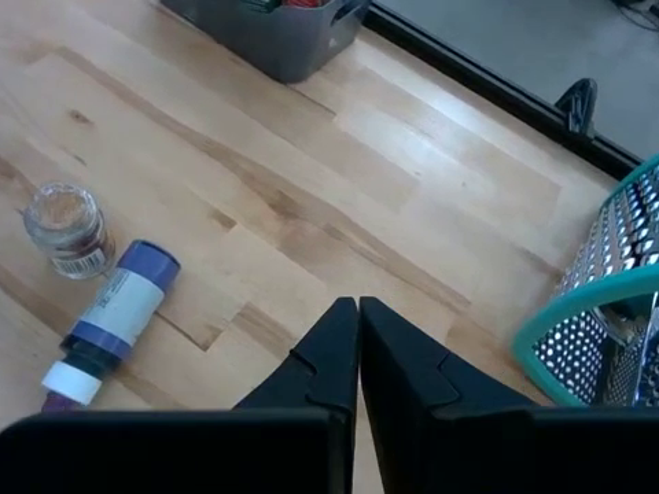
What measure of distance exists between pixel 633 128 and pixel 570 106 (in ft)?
5.96

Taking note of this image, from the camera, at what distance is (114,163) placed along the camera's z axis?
13.10 inches

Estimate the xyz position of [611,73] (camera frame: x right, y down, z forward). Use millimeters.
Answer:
(1297, -798, 2049)

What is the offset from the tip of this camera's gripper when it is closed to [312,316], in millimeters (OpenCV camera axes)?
(-21, 30, 201)

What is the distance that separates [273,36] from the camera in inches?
14.38

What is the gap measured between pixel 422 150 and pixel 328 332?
13.62 inches

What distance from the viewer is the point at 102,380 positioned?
0.26 m

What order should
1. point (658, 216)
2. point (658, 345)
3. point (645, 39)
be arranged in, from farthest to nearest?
point (645, 39)
point (658, 345)
point (658, 216)

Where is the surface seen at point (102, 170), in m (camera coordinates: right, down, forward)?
(-0.169, -0.057, 0.328)

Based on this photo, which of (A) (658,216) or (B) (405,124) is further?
(B) (405,124)

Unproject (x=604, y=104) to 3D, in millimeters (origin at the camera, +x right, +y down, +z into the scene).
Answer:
(1189, -614, 1927)

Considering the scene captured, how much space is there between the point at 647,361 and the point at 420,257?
177 millimetres

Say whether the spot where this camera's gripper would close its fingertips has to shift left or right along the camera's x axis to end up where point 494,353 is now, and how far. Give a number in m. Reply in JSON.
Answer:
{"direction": "right", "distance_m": 0.111}

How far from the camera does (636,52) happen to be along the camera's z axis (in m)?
2.17

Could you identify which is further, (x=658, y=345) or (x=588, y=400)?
(x=658, y=345)

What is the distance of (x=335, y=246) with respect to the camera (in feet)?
1.11

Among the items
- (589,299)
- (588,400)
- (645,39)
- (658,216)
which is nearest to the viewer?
(589,299)

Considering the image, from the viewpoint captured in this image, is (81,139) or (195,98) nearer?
(81,139)

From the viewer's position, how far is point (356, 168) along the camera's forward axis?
0.38 meters

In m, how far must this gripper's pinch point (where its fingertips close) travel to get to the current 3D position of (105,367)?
0.20

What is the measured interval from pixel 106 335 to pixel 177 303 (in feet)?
0.18

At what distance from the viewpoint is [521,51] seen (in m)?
2.00

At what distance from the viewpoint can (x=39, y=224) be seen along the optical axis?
243 millimetres

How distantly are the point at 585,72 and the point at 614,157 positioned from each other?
1.96 metres

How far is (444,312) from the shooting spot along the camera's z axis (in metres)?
0.33

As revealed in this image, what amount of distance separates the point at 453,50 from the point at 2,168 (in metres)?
0.41

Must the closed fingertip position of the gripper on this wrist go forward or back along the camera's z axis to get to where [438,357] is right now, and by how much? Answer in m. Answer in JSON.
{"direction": "back", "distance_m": 0.036}
